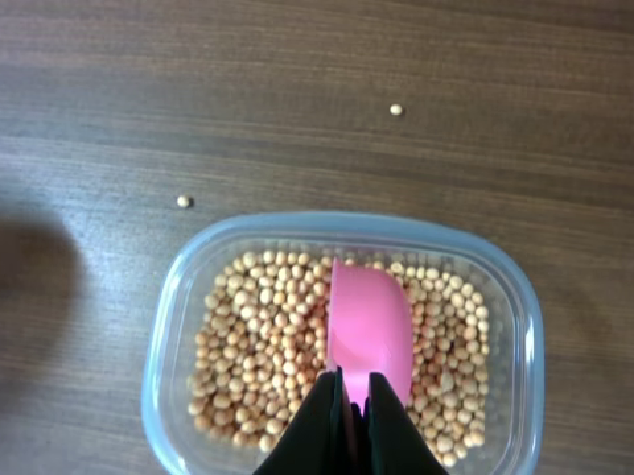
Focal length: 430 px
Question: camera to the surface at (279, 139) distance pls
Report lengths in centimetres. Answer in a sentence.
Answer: From where the picture was taken, the surface at (279, 139) is about 27.5 centimetres away.

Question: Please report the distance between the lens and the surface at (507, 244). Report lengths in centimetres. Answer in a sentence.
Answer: The camera sees the surface at (507, 244) at a depth of 23.9 centimetres.

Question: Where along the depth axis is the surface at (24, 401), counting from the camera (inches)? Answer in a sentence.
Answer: The distance from the camera to the surface at (24, 401) is 10.4 inches.

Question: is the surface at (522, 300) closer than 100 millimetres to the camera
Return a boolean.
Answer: false

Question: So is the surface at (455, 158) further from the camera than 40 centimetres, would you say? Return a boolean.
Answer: false

